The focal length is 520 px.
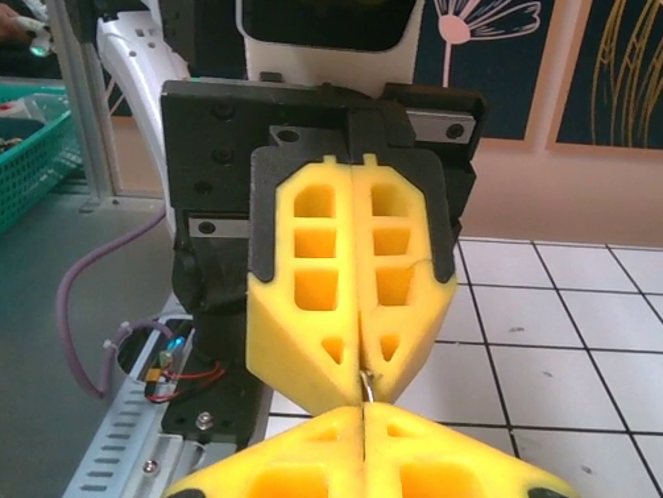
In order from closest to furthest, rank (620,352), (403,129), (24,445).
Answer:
(403,129) → (24,445) → (620,352)

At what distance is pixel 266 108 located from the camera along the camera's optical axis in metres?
0.145

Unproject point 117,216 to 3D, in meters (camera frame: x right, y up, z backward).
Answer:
(-0.283, 0.043, -0.701)

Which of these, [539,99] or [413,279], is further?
[539,99]

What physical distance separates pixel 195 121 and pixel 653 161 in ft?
2.380

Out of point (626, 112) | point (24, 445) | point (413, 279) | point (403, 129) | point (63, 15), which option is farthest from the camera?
point (626, 112)

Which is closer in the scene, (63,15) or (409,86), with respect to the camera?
(409,86)

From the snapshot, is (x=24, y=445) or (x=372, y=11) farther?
(x=24, y=445)

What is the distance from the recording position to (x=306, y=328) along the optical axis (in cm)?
11.4

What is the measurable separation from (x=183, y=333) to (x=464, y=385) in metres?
0.266

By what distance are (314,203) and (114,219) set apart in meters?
0.626

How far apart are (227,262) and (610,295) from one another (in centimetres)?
44.1

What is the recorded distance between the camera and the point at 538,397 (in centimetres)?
45.0

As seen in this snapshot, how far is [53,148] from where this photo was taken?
0.723 m

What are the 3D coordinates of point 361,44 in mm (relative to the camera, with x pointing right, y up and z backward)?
(8, 54, -137)

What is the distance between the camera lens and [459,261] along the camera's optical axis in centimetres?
63.2

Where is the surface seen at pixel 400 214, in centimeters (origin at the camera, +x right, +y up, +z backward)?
(1.8, 0.9, -13.8)

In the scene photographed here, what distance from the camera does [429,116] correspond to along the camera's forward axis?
165mm

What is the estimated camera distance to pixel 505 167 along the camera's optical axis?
27.71 inches

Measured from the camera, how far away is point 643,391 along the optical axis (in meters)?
0.458

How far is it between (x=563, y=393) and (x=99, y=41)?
0.503m

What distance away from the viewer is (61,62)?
0.640 metres

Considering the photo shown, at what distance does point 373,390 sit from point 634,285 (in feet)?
1.966
